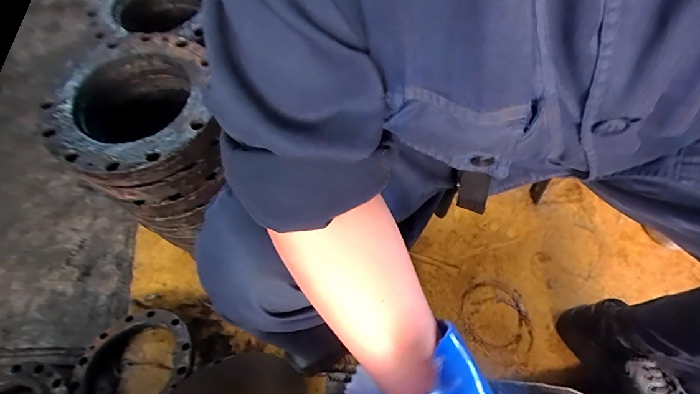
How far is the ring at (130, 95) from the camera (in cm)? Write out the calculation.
Endpoints: (41, 128), (219, 128)
Physical span ≈ 21.7 cm
Span in the image = 219 − 41 = 178 px
Focal length ≈ 380 px
Depth = focal length × physical span / span in the image = 380 × 21.7 / 178 = 46.3 cm
